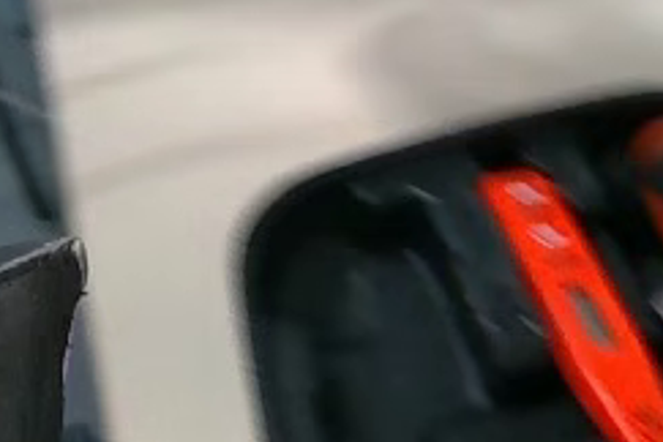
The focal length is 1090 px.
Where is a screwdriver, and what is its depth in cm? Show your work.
Position in the image: (609, 369)
Endpoints: (579, 400), (654, 360)
Span in pixels = sqrt((654 - 579)^2 + (400 - 360)^2) = 85 px
True span ≈ 1.9 cm
Distance = focal length * true span / span in pixels = 1090 * 1.9 / 85 = 24.4 cm
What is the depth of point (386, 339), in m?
0.254
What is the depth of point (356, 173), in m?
0.262
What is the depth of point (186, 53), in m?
0.332
